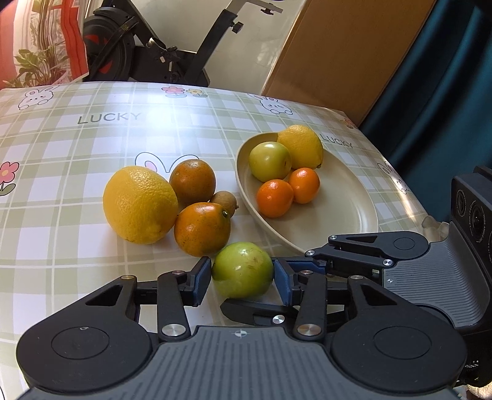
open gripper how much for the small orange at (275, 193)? Around 38mm.
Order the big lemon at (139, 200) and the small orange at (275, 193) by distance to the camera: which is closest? The big lemon.
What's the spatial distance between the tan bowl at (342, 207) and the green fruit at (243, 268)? Around 197mm.
